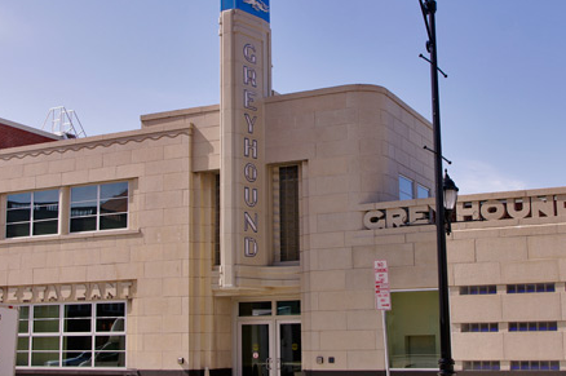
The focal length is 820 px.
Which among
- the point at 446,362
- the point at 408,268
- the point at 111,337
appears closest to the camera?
the point at 446,362

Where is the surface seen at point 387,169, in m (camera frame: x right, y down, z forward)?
(2.57, -0.45, 20.15)

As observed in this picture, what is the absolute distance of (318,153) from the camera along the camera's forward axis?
20.1 meters

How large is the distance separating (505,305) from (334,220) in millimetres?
4439

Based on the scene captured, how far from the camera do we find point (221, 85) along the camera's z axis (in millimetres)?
20094

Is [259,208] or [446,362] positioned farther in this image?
[259,208]

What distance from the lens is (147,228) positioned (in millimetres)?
21816

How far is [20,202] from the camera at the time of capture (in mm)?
24314

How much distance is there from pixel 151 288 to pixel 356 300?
5.75m

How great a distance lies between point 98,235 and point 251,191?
515 centimetres

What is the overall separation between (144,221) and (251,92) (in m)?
4.66

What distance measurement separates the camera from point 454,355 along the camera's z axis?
18.0 meters

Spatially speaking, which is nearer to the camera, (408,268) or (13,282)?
(408,268)

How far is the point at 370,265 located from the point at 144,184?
22.5ft

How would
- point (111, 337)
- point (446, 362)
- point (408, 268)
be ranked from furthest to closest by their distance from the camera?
1. point (111, 337)
2. point (408, 268)
3. point (446, 362)

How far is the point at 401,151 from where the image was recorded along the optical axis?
21294 mm

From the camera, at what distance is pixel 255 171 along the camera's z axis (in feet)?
66.3

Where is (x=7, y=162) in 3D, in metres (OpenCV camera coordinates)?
(-8.30, -0.78, 24.47)

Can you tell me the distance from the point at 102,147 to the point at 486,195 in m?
10.8

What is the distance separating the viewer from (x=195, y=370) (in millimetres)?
20809

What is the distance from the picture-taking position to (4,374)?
57.4 feet

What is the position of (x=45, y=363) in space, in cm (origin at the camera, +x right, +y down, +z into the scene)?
(-670, 496, 2302)
